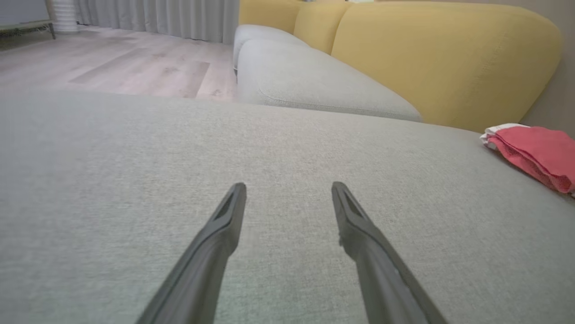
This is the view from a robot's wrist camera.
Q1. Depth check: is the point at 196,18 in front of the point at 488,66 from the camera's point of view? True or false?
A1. False.

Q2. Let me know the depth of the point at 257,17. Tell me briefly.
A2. Measured from the camera, the point at 257,17 is 2.37m away.

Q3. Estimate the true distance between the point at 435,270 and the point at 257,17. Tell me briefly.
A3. The Euclidean distance from the point at 435,270 to the point at 257,17 measures 2.86m.

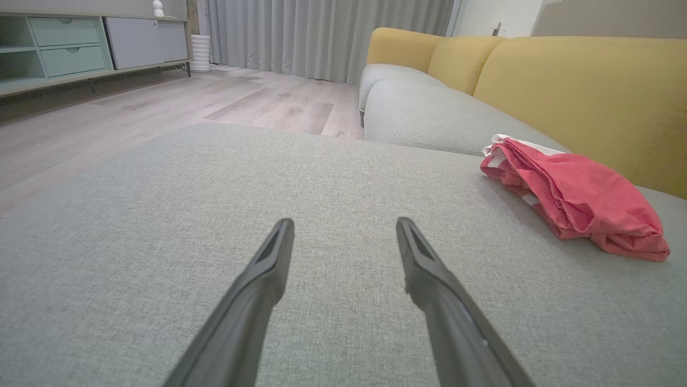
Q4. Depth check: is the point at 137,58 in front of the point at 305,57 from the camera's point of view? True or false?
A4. True.

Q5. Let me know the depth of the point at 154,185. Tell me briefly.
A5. Measured from the camera, the point at 154,185 is 0.27m away.

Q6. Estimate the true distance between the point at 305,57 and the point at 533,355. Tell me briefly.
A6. The Euclidean distance from the point at 305,57 to the point at 533,355 measures 3.87m.

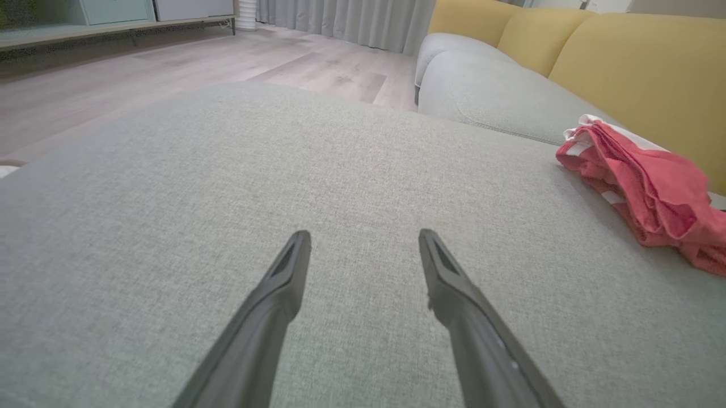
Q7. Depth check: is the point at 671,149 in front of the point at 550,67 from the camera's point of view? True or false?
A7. True.

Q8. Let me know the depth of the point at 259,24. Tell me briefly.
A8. Measured from the camera, the point at 259,24 is 3.28m away.

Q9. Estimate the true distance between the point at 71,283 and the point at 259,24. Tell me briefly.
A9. The Euclidean distance from the point at 71,283 to the point at 259,24 measures 4.08m.

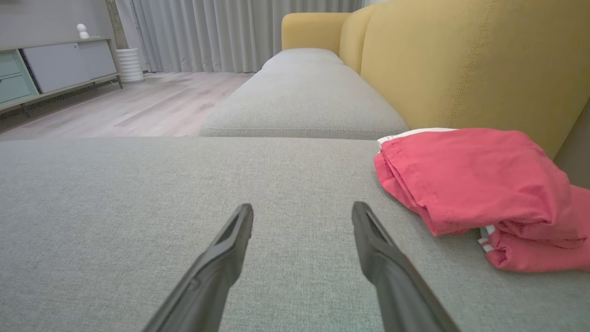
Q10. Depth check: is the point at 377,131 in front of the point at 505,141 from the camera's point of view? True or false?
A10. False.

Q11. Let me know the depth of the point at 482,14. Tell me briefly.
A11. Measured from the camera, the point at 482,14 is 0.47m away.

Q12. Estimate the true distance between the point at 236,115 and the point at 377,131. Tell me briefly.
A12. The Euclidean distance from the point at 236,115 to the point at 377,131 measures 0.35m.

